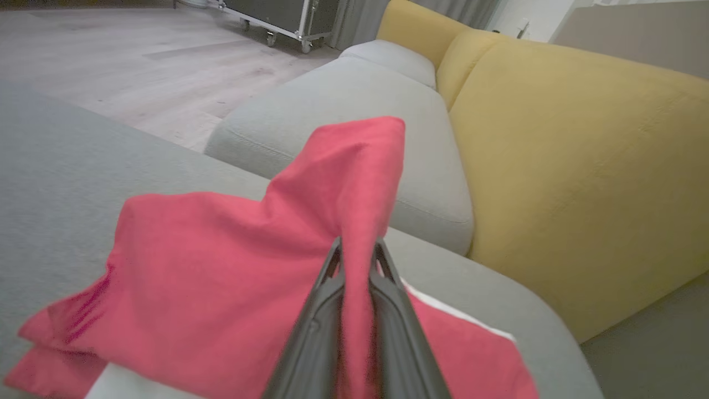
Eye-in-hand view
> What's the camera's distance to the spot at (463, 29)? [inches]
83
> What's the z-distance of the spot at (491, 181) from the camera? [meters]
0.60
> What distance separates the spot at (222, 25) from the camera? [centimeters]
228
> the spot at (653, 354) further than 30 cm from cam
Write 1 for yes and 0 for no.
1
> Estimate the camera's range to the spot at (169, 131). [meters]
0.97
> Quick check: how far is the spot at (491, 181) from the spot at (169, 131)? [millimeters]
1069
